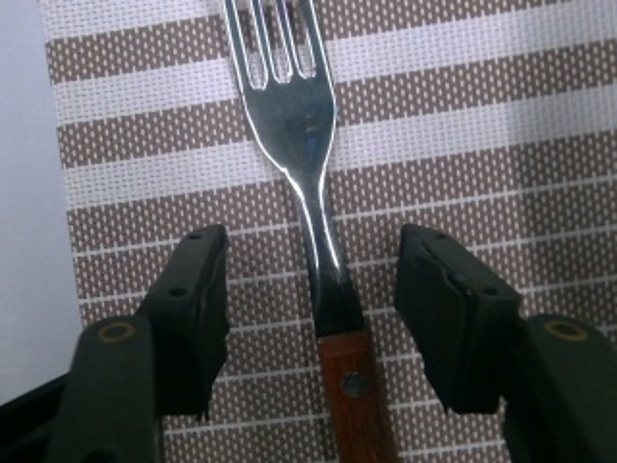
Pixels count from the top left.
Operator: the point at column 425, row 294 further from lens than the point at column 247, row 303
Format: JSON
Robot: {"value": false}
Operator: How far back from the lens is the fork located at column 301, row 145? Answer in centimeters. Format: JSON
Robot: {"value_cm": 10.8}
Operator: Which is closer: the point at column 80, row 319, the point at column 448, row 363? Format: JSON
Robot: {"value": "point at column 448, row 363"}
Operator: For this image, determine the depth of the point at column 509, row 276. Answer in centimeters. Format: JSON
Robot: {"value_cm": 11.5}
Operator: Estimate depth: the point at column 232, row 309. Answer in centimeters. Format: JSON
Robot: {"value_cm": 11.3}
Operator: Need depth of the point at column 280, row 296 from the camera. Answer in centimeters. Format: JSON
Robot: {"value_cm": 11.3}
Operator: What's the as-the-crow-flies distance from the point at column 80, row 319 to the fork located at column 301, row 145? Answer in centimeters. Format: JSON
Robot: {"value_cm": 7.7}
